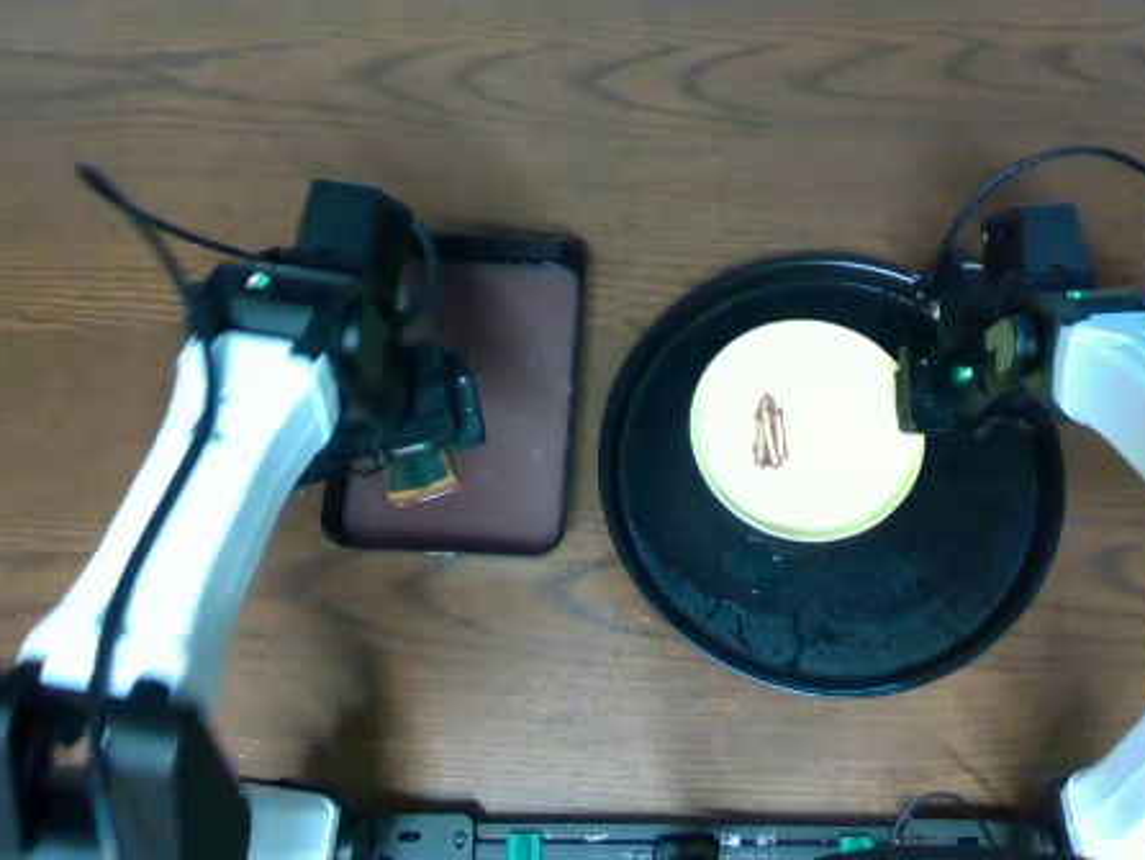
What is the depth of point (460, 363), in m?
0.758
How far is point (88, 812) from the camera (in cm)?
44.9
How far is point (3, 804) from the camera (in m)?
0.417
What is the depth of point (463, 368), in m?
0.756
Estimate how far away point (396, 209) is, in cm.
65.6
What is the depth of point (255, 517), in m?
0.501
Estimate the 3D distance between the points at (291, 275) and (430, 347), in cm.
17.9
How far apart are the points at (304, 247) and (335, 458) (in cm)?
15.3
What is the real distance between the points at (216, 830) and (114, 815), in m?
0.052
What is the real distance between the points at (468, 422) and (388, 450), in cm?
5.4
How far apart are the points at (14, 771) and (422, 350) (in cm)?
35.0
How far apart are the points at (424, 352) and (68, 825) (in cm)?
35.7
